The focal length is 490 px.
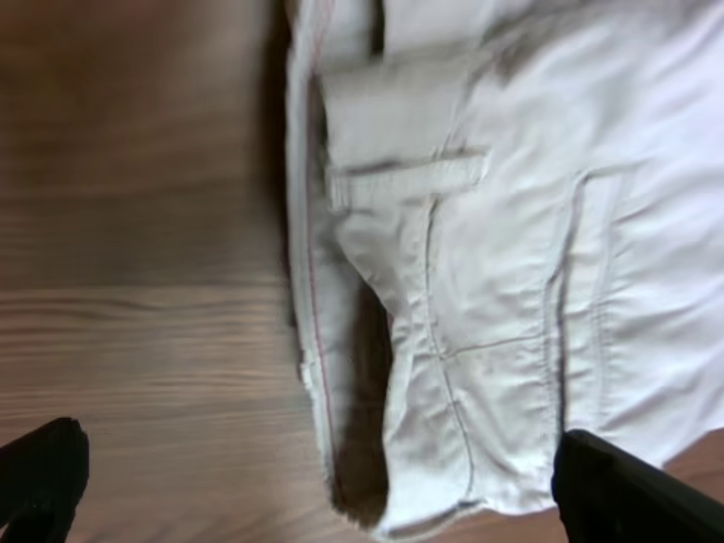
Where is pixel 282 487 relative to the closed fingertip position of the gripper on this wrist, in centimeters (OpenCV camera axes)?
(-3.8, 9.2, 18.7)

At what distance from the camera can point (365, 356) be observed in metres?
0.23

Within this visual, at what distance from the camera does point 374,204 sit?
0.19 meters

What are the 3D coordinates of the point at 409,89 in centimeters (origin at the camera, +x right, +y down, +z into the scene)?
(1.7, -6.7, 18.2)

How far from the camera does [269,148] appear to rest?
0.19m

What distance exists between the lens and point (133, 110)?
0.550 ft

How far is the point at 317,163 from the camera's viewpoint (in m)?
0.19

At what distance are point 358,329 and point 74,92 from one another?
0.14 meters

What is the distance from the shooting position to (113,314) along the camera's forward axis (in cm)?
20.3

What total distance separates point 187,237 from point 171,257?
0.037 ft

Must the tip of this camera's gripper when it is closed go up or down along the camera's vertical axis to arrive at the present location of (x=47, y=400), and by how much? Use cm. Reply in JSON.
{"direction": "down", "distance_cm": 2.6}

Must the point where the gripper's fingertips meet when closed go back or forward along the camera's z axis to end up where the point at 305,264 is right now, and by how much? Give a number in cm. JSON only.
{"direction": "forward", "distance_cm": 11.0}

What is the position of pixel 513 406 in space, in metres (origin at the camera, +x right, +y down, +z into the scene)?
(0.071, 0.064, 0.239)

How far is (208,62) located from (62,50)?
0.155ft

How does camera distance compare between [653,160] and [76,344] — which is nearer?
[76,344]

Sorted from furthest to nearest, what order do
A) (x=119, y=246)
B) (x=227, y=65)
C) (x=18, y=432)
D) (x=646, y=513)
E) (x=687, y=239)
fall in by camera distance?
(x=687, y=239) → (x=18, y=432) → (x=119, y=246) → (x=227, y=65) → (x=646, y=513)

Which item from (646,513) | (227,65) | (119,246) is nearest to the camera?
(646,513)

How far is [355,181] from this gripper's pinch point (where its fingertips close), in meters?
0.11

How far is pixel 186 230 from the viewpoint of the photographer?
0.635 feet

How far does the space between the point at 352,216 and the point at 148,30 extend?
0.10 metres

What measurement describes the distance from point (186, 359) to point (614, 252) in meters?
0.21

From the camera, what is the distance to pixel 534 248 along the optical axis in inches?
8.76

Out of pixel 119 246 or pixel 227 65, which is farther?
pixel 119 246

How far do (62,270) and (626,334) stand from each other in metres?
0.27

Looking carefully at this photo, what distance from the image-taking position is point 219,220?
0.640 ft

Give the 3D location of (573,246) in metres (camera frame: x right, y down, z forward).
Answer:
(0.096, -0.011, 0.231)
